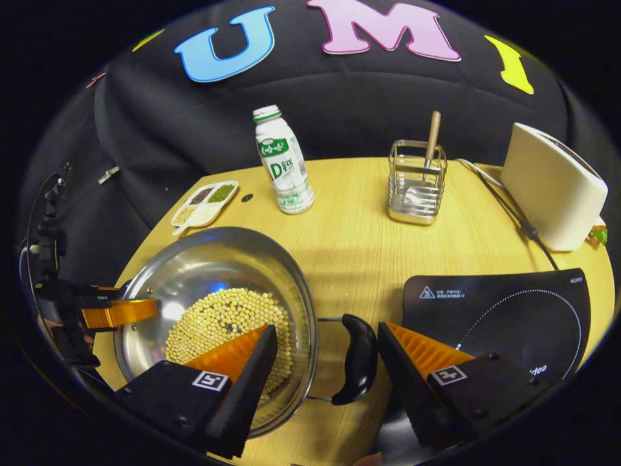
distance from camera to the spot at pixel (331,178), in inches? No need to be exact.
It's about 17in away.
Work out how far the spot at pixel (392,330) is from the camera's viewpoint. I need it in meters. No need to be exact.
Approximately 0.12m.
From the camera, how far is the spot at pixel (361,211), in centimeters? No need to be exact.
34cm, roughly.
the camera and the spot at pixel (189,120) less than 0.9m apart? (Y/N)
Y
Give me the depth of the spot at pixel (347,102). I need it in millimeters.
About 461mm.
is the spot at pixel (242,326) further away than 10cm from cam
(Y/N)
Y
